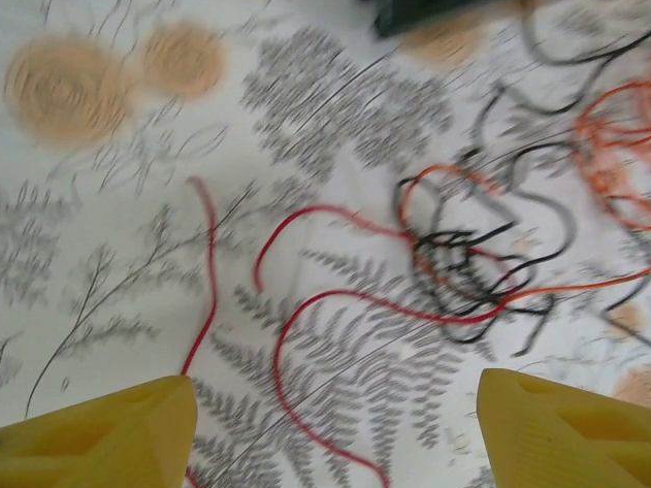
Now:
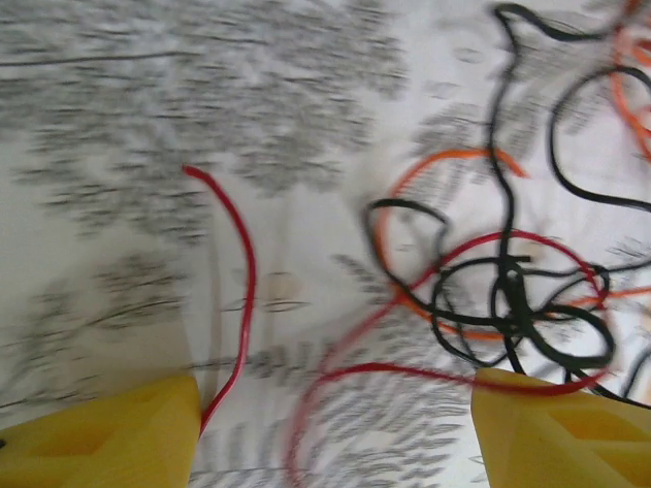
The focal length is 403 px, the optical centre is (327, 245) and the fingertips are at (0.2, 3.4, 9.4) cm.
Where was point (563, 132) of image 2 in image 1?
[537, 171]
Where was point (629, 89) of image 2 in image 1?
[589, 161]
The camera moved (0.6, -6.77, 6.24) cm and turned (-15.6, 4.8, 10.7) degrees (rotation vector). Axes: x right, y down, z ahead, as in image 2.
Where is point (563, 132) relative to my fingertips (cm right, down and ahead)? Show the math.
In image 1: (537, 171)
Lens distortion: small
Without the rotation = (537, 171) rotated by (15.6, -4.8, -10.7) degrees = (486, 16)
Parallax in y = 16 - 132 = -116 px
Pixels from centre = 16 - 245 = -229 px
Depth = (focal length × move down - pixels from centre × move ahead) / parallax = (403 × (-6.77) - (-229) × 6.24) / (-116) = (-2728.31 - (-1428.96)) / (-116) = -1299.35 / (-116) = 11.2 cm
Right of the camera = (x - centre x) × depth / focal length = (563 - 327) × 11.2 / 403 = 6.6 cm
Down from the camera = (y - centre y) × depth / focal length = (132 - 245) × 11.2 / 403 = -3.1 cm
From the fingertips = (right, down, depth) - fingertips = (6.6, -3.1, 11.2) - (0.2, 3.4, 9.4) = (6.4, -6.5, 1.8) cm
Is that point where the fingertips would close? no
